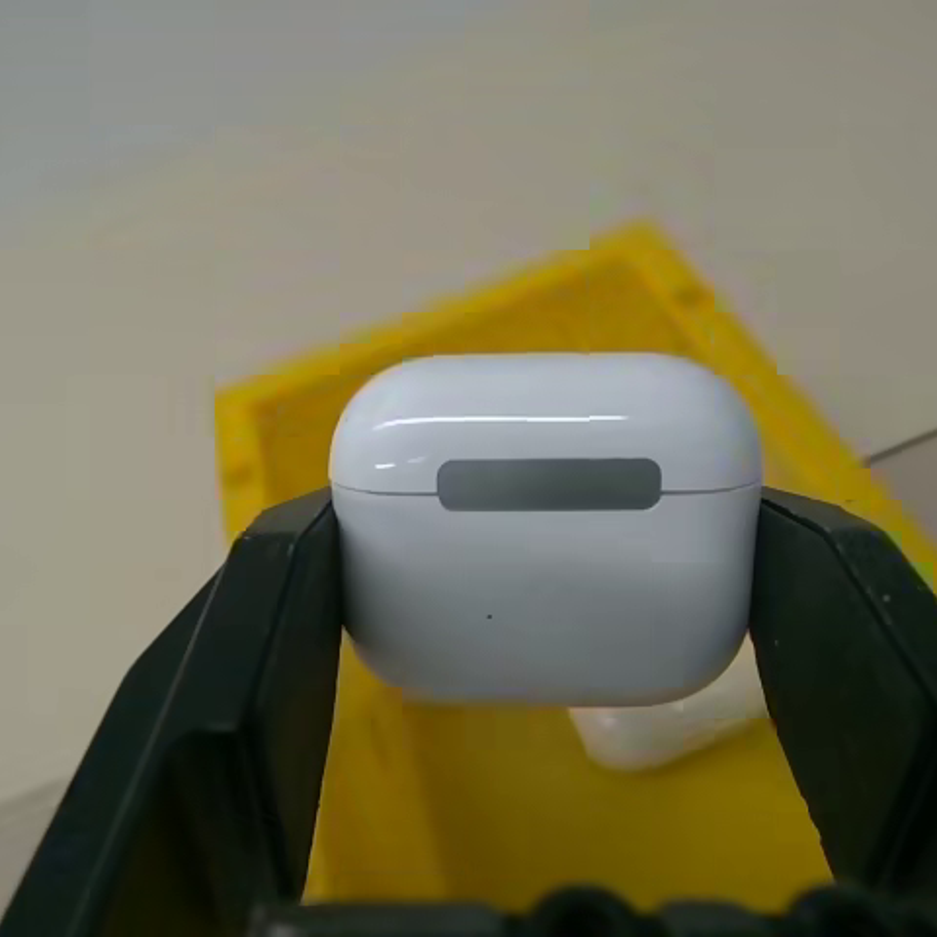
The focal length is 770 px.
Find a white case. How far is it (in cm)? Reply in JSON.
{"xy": [543, 596], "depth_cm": 8.5}
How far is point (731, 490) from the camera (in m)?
0.083
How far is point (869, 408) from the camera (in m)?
0.233
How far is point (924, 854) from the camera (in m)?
0.064
